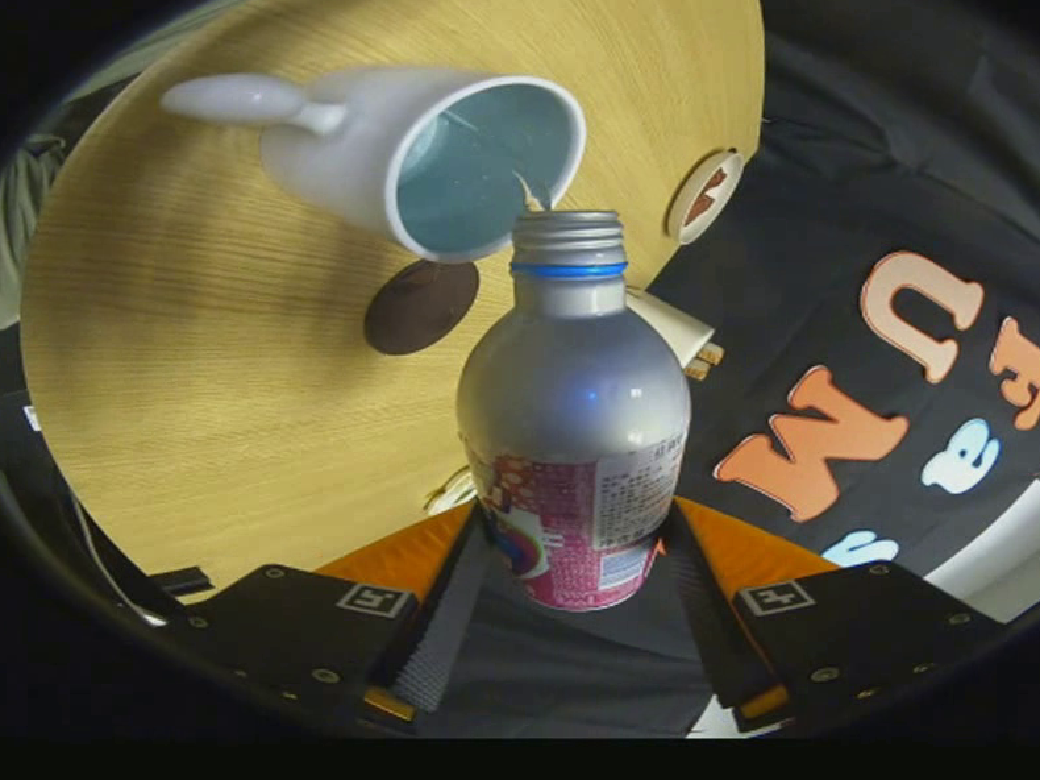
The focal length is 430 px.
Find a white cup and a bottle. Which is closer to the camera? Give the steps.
White cup: pixel (411, 175), depth ~ 16.1 cm
Bottle: pixel (574, 390), depth ~ 9.8 cm
Compare the depths: 9.8 < 16.1
Closer: bottle
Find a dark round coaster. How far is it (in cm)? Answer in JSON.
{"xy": [416, 307], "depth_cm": 28.2}
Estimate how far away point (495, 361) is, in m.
0.106
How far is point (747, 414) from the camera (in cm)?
72.0
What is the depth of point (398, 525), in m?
0.444
